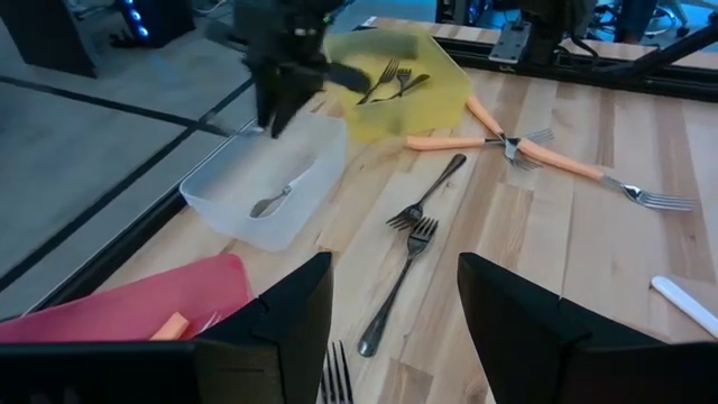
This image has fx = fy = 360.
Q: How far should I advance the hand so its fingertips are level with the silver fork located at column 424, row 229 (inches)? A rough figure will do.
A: approximately 11 inches
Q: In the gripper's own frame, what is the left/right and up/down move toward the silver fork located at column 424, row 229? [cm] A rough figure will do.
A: 6 centimetres right / 11 centimetres down
